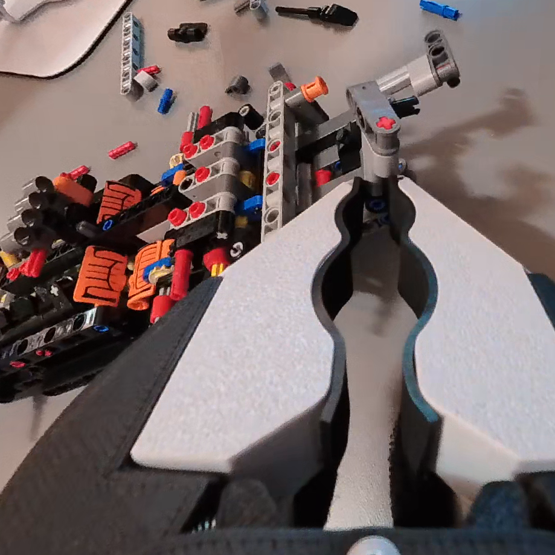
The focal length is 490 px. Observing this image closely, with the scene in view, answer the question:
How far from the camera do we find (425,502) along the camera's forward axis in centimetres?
15.6

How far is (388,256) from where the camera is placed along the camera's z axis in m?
0.195

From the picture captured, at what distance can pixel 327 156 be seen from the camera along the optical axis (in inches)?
6.80

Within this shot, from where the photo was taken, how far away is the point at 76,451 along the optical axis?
2.91 inches

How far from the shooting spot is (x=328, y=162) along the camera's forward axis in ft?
0.563

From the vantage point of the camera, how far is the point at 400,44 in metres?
0.237
